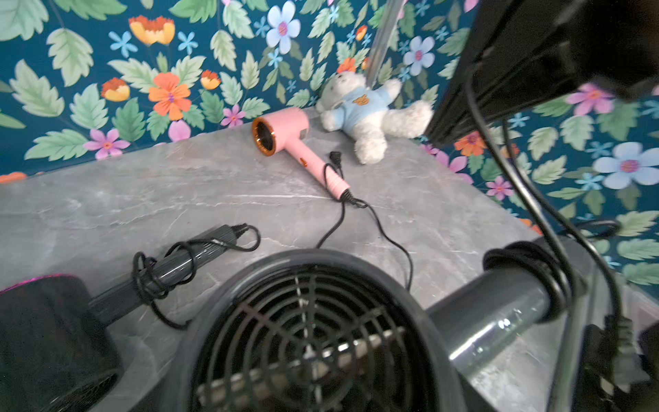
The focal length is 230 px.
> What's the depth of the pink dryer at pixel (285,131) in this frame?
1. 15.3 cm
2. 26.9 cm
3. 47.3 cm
3
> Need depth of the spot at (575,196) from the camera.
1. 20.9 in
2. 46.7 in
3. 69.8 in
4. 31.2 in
1
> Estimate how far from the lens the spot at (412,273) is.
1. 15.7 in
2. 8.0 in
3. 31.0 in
1
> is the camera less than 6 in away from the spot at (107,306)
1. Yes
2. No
2
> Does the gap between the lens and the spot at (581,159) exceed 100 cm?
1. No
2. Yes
1
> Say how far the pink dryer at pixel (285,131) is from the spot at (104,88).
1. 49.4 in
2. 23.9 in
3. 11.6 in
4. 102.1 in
3
